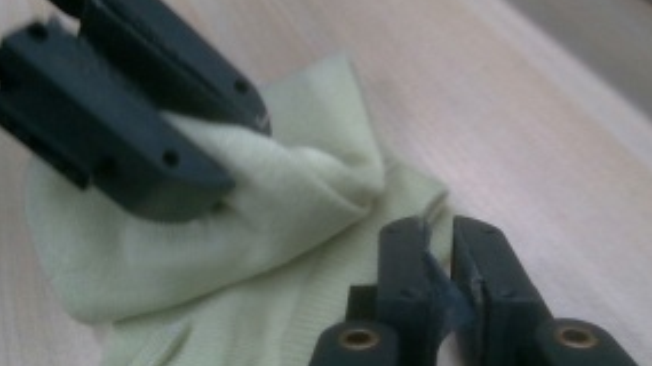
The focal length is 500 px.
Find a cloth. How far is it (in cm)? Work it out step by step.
Location: (218, 289)
Edges: (73, 313), (437, 183)
Span in the image = sqrt((437 - 73)^2 + (313 - 183)^2) = 387 px
Physical span ≈ 9.6 cm
Distance from the camera = focal length * physical span / span in the image = 500 * 9.6 / 387 = 12.4 cm
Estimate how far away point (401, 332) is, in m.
0.070
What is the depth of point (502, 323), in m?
0.069
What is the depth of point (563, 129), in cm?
14.3
